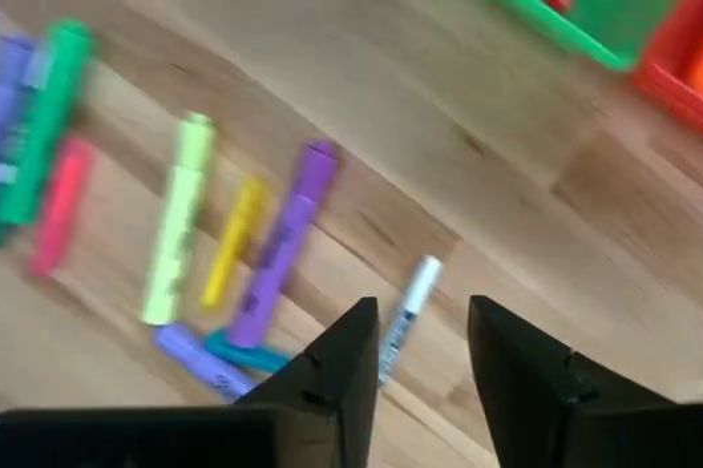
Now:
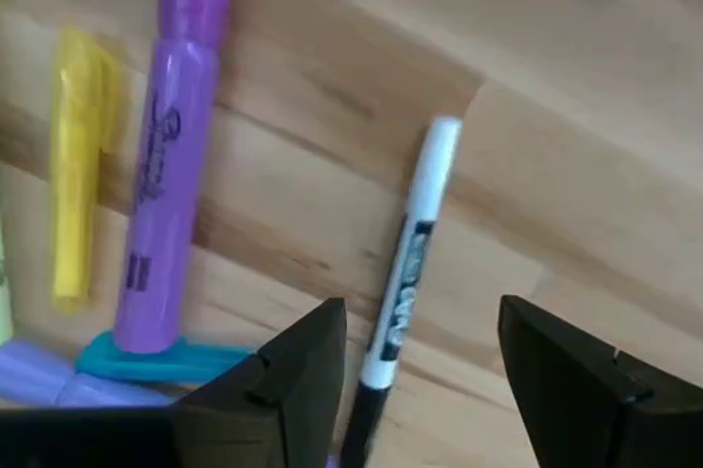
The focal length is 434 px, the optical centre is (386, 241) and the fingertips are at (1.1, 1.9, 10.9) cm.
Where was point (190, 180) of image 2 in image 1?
[288, 258]
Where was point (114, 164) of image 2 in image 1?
[251, 241]
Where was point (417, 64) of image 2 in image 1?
[424, 223]
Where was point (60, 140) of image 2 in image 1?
[229, 222]
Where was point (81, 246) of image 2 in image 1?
[222, 279]
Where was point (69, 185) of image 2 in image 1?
[227, 246]
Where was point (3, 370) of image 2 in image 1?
[168, 337]
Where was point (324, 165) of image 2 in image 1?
[362, 266]
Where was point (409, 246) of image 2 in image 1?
[399, 324]
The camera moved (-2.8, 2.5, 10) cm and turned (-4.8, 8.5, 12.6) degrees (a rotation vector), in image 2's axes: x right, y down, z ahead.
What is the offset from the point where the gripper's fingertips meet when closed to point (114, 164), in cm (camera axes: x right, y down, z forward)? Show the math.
Same point in image 1: (251, 241)
Lens distortion: small
With the camera's turn undone = (251, 241) rotated by (4.8, -8.5, -12.6) degrees = (176, 242)
Disparity in y = 242 − 164 = 78 px
Pixels from centre = 242 − 241 = 1 px
Depth = (focal length × move down − pixels from centre × move ahead) / disparity = (434 × 2.5 − 1 × 10) / 78 = (1085 − 10) / 78 = 1075 / 78 = 13.8 cm
Right of the camera = (x − centre x) × depth / focal length = (114 − 386) × 13.8 / 434 = -8.6 cm
Down from the camera = (y − centre y) × depth / focal length = (164 − 241) × 13.8 / 434 = -2.4 cm
From the fingertips = (right, down, depth) − fingertips = (-8.6, -2.4, 13.8) − (1.1, 1.9, 10.9) = (-9.7, -4.3, 2.9) cm
Would the fingertips close on that exact spot? no
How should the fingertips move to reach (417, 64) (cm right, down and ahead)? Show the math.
Same point in image 1: (424, 223)
Lens distortion: small
With the camera's turn undone = (424, 223) rotated by (4.8, -8.5, -12.6) degrees = (351, 186)
Disparity in y = 186 − 64 = 122 px
Pixels from centre = 186 − 241 = -55 px
Depth = (focal length × move down − pixels from centre × move ahead) / disparity = (434 × 2.5 − (-55) × 10) / 122 = (1085 − (-550)) / 122 = 1635 / 122 = 13.4 cm
Right of the camera = (x − centre x) × depth / focal length = (417 − 386) × 13.4 / 434 = 1.0 cm
Down from the camera = (y − centre y) × depth / focal length = (64 − 241) × 13.4 / 434 = -5.5 cm
From the fingertips = (right, down, depth) − fingertips = (1.0, -5.5, 13.4) − (1.1, 1.9, 10.9) = (-0.1, -7.4, 2.5) cm
Would the fingertips close on that exact spot? no
